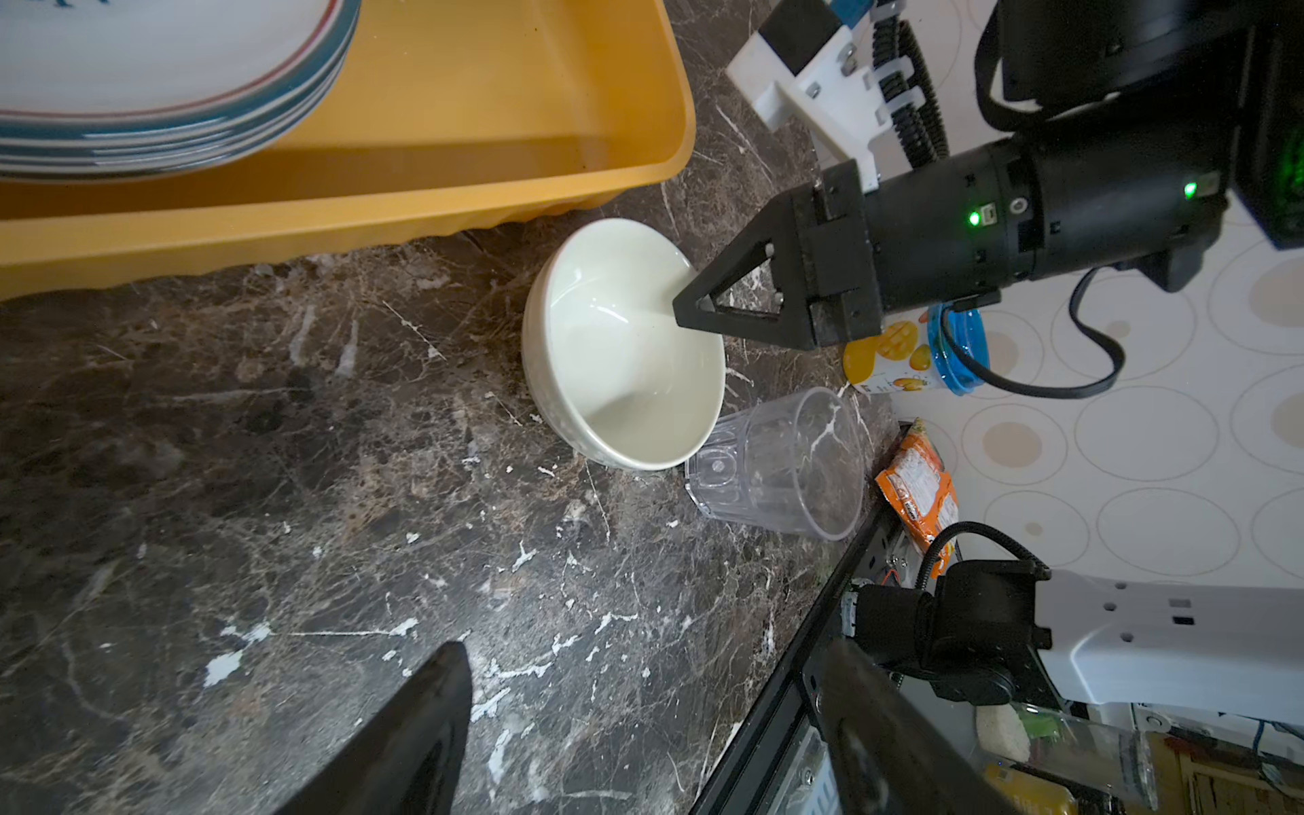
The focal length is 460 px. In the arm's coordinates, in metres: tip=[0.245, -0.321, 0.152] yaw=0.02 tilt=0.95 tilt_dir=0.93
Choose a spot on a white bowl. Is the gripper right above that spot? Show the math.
White bowl: pixel (622, 375)
Going straight down, the gripper lands at: (426, 596)
Error right in the picture ≈ 0.096 m
Error up in the picture ≈ 0.110 m
Picture right, in the arm's axes = (cos(yaw), sin(yaw)) = (cos(0.02), sin(0.02)) = (1.000, 0.020)
Picture up, in the arm's axes = (-sin(yaw), cos(yaw)) = (-0.020, 1.000)
Move = error right × picture right + error up × picture up = 0.096 × (1.000, 0.020) + 0.110 × (-0.020, 1.000) = (0.094, 0.112) m
Target = tip + move = (0.245, -0.321) + (0.094, 0.112) = (0.339, -0.209) m
Length of the move = √(0.094² + 0.112²) = 0.146 m
Lined up (within 0.02 m)? 0.146 ≥ 0.02, so no
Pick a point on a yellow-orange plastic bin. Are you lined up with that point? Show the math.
Yellow-orange plastic bin: pixel (500, 111)
Going straight down, the gripper lands at: (426, 596)
Error right in the picture ≈ 0.012 m
Error up in the picture ≈ 0.237 m
Picture right, in the arm's axes = (cos(yaw), sin(yaw)) = (cos(0.02), sin(0.02)) = (1.000, 0.020)
Picture up, in the arm's axes = (-sin(yaw), cos(yaw)) = (-0.020, 1.000)
Move = error right × picture right + error up × picture up = 0.012 × (1.000, 0.020) + 0.237 × (-0.020, 1.000) = (0.007, 0.237) m
Target = tip + move = (0.245, -0.321) + (0.007, 0.237) = (0.252, -0.084) m
Length of the move = √(0.007² + 0.237²) = 0.237 m
Lined up (within 0.02 m)? 0.237 ≥ 0.02, so no
